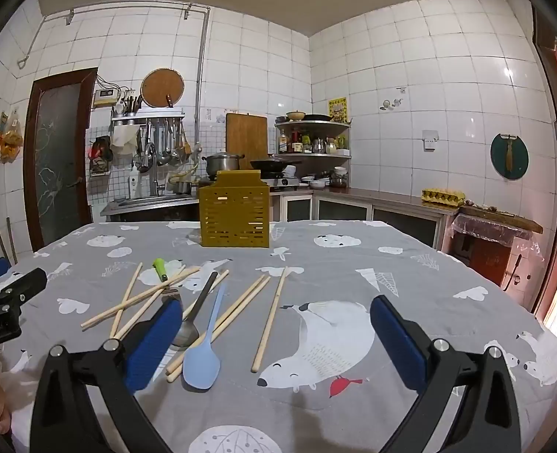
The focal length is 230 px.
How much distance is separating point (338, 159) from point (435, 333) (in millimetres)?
2180

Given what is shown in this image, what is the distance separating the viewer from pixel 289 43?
2.003 metres

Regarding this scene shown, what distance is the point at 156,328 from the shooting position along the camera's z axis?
0.075m

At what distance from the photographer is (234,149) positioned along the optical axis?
6.263ft

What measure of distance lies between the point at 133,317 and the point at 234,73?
2188 millimetres

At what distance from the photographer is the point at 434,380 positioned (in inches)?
1.71

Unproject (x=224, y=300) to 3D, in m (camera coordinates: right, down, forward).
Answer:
(-0.070, 0.096, 0.278)

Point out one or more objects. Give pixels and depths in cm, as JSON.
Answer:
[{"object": "yellow caddy", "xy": [234, 219], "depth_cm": 47.3}, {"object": "blue spoon", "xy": [202, 361], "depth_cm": 16.9}, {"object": "table", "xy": [440, 283], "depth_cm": 29.1}]

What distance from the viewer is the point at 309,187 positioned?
1990 mm

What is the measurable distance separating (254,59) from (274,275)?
2302 millimetres

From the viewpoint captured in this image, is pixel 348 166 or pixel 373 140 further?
pixel 348 166

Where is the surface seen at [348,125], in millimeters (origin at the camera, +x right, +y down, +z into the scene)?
(683, -991, 1998)

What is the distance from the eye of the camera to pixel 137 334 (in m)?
0.067

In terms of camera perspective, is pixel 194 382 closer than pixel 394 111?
Yes

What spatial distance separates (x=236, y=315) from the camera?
24.6 centimetres

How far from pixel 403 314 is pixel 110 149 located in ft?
5.877

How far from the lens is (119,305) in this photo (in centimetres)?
22.7

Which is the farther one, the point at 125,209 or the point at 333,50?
the point at 333,50
